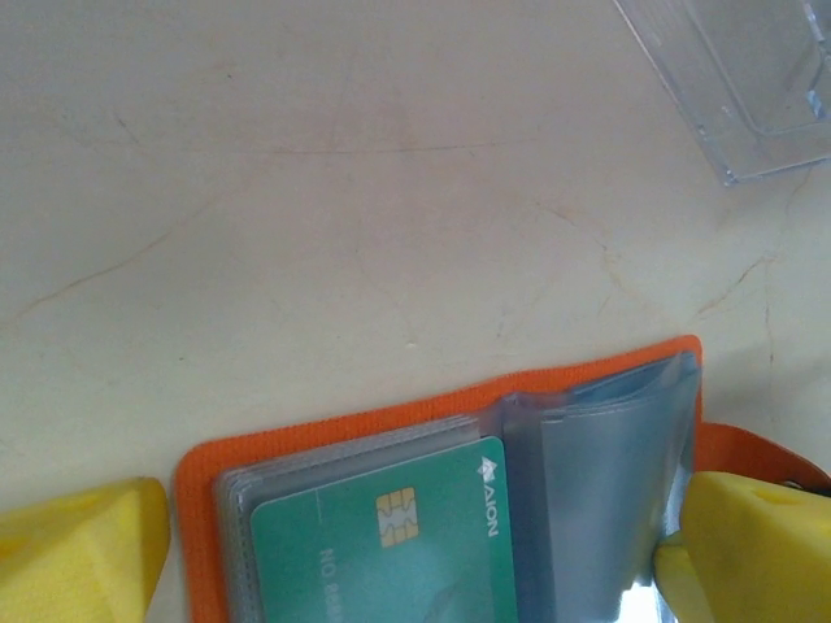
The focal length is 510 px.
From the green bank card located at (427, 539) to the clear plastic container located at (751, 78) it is 17 centimetres.
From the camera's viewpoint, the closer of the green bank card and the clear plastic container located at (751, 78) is the green bank card.
